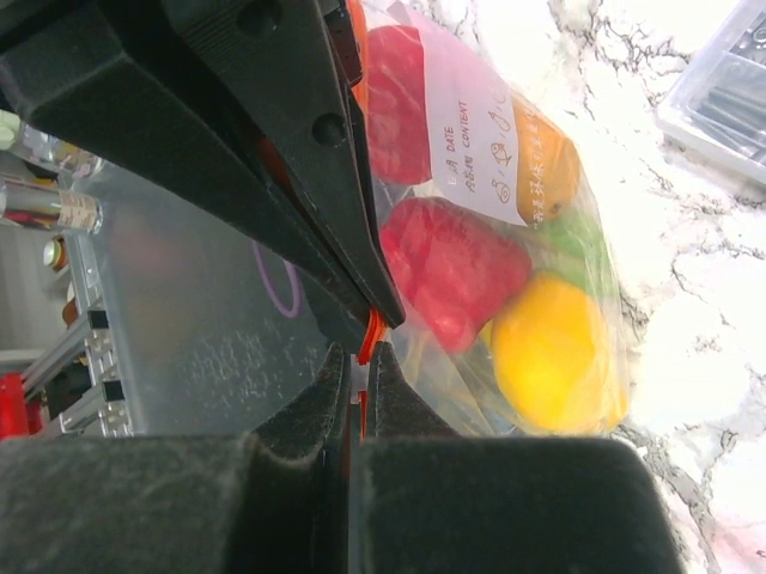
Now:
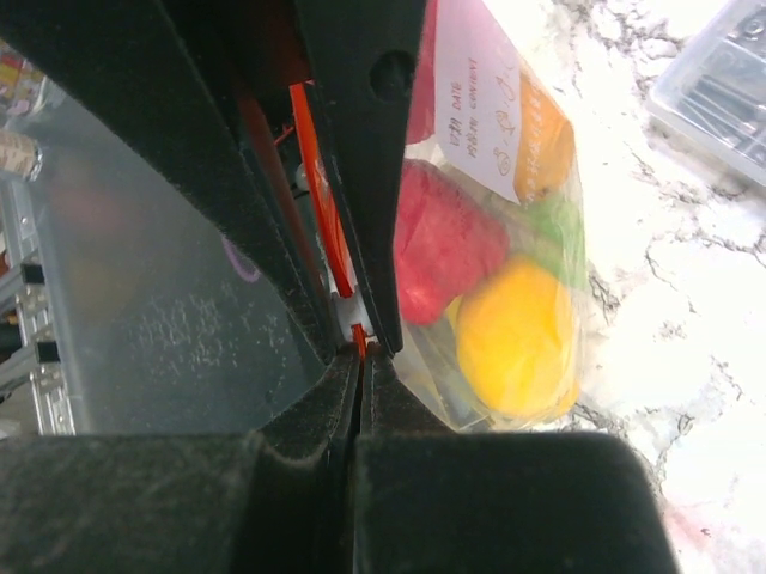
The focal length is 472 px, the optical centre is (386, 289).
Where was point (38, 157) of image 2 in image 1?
[100, 212]
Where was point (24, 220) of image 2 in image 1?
[89, 270]
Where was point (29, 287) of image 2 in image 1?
[95, 331]
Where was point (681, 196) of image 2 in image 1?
[703, 208]
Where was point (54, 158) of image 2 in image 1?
[113, 212]
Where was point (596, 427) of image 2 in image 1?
[635, 446]
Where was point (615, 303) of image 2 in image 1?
[644, 319]
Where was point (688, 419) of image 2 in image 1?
[731, 434]
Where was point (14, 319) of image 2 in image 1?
[85, 361]
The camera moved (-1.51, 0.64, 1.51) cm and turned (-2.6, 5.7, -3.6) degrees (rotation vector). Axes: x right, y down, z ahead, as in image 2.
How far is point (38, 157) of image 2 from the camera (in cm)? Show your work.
Match in image 1: (100, 212)
Lens distortion: small
Without the rotation = (100, 212) rotated by (2.6, -5.7, 3.6) degrees = (35, 163)
Parallax in y = 163 - 157 = 6 px, too small to triangulate
Estimated depth ≈ 67.3 cm
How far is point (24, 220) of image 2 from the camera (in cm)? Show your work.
Match in image 1: (89, 270)
Lens distortion: small
Without the rotation = (89, 270) rotated by (2.6, -5.7, 3.6) degrees = (20, 225)
Parallax in y = 225 - 220 = 5 px, too small to triangulate
Estimated depth ≈ 69.1 cm
